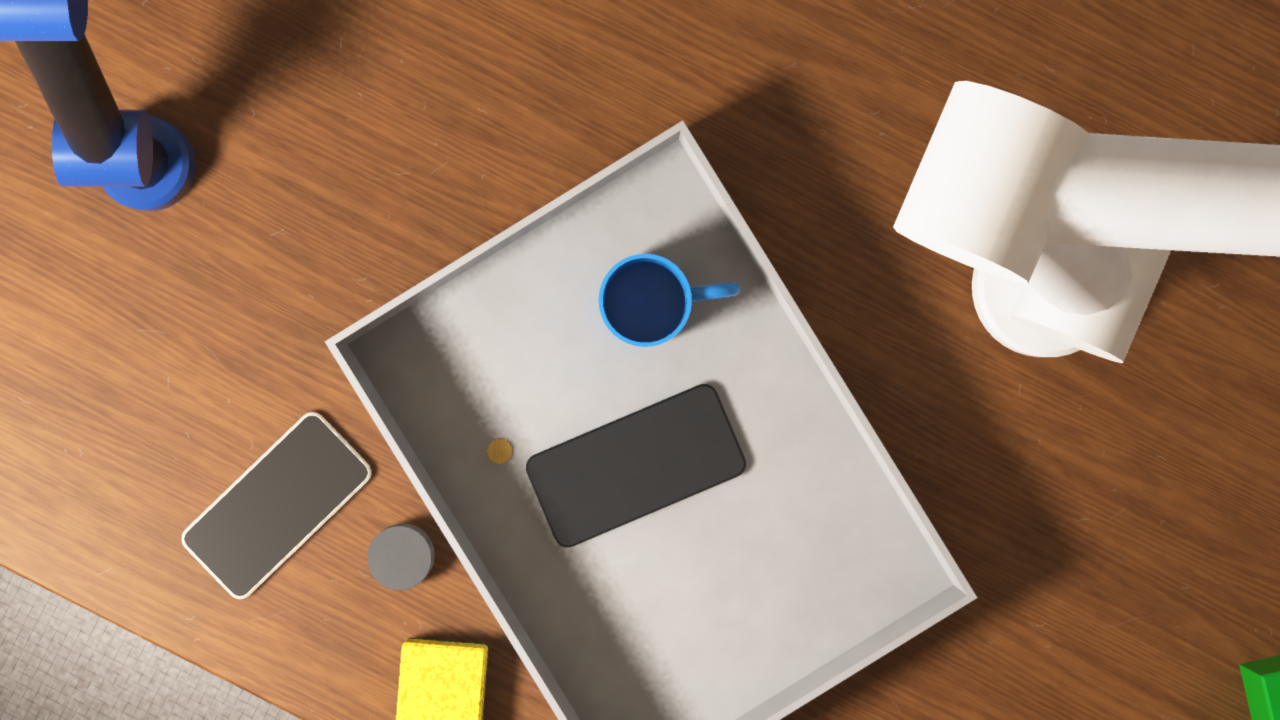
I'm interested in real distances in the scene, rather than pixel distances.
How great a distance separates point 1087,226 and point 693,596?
56.7 centimetres

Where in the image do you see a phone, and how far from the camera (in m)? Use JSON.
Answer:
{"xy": [276, 505], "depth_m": 1.708}

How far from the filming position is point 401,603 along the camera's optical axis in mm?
1717

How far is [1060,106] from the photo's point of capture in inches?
67.50

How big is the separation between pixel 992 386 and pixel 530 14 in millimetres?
442

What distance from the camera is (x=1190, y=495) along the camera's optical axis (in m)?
1.716

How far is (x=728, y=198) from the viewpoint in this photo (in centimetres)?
164.0

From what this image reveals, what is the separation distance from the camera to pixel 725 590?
5.623ft

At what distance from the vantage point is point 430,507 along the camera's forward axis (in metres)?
1.641

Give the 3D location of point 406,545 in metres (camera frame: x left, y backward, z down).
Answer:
(0.172, -1.691, 0.136)

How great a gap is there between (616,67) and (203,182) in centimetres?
31.9

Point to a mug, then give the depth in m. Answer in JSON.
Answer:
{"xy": [651, 299], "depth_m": 1.708}

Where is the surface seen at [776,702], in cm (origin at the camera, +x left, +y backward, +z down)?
(-10.0, -168.2, 25.0)

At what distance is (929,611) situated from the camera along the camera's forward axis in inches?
65.69

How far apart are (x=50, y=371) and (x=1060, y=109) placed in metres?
0.778

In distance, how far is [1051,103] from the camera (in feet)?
5.625
